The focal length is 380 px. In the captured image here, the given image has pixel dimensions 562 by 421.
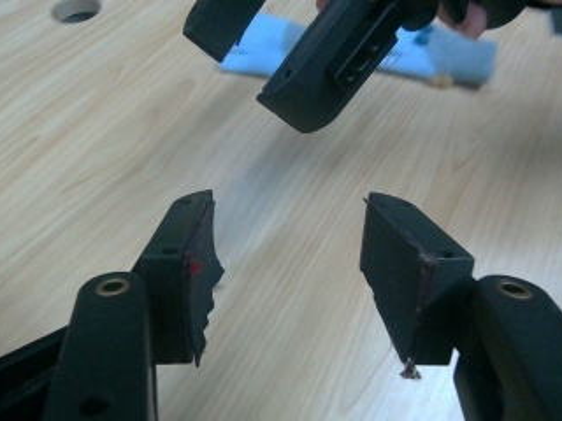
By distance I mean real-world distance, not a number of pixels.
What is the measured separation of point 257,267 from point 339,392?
0.272 feet

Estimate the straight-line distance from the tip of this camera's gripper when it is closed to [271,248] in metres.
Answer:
0.13

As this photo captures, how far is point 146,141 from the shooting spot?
285mm

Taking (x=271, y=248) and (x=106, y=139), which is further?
(x=106, y=139)

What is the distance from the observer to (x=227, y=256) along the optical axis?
23.8cm

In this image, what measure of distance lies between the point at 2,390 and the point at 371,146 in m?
0.27

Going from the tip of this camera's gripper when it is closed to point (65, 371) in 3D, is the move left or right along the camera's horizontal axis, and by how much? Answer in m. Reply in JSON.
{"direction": "left", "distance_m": 0.031}

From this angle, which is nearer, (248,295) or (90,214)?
(248,295)

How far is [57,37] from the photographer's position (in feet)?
1.14

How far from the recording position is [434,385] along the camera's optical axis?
207mm

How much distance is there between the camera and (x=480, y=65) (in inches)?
12.86

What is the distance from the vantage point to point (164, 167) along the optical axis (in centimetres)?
27.3

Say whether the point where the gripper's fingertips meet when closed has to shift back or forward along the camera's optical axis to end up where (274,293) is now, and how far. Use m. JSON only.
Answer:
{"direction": "forward", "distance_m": 0.114}

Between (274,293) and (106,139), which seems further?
(106,139)

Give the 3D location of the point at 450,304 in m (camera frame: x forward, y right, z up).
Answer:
(0.079, 0.034, -0.019)

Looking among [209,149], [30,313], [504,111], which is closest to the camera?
[30,313]

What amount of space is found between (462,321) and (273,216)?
182mm

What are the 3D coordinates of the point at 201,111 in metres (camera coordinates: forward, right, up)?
(0.304, -0.065, 0.080)

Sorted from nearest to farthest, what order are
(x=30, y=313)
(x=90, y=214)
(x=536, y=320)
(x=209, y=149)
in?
(x=536, y=320), (x=30, y=313), (x=90, y=214), (x=209, y=149)

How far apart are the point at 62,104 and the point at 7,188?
0.285 feet

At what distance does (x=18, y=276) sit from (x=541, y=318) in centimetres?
25.9

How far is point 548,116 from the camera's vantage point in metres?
0.32

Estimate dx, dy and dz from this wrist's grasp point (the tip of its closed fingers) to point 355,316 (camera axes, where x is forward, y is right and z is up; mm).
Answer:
(110, 41, -54)

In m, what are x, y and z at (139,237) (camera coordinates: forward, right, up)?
(0.241, -0.092, -0.018)

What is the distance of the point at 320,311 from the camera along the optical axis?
0.22 m

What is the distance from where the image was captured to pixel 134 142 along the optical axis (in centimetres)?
28.4

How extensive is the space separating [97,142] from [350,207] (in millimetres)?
195
